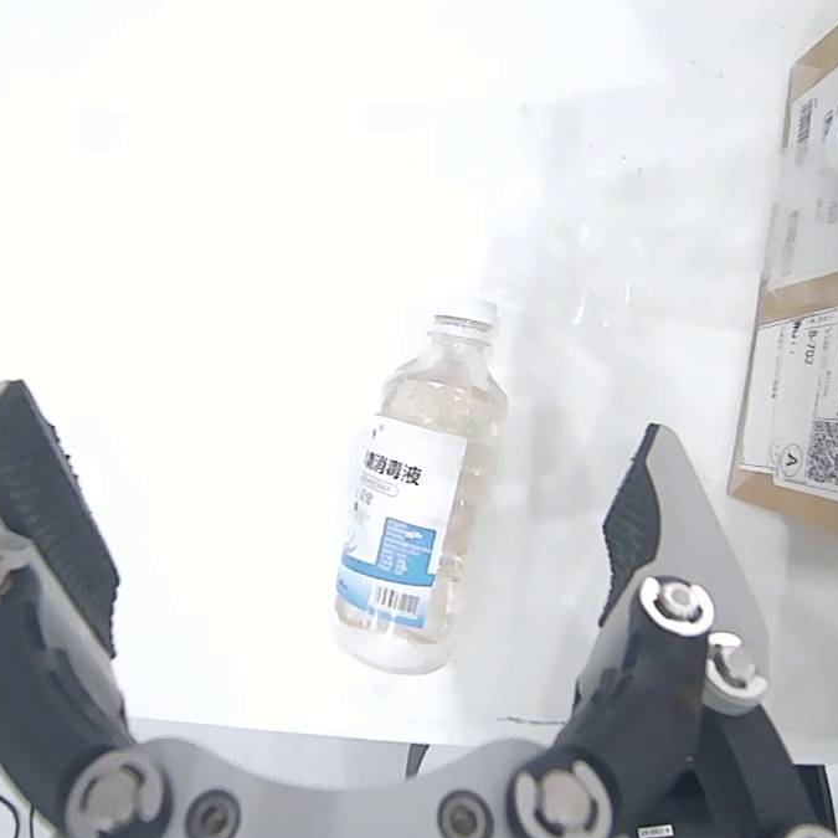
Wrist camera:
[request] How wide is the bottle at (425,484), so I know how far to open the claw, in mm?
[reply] about 61 millimetres
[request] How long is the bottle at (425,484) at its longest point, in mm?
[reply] about 179 millimetres
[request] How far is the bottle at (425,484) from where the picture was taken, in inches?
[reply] about 10.5 inches
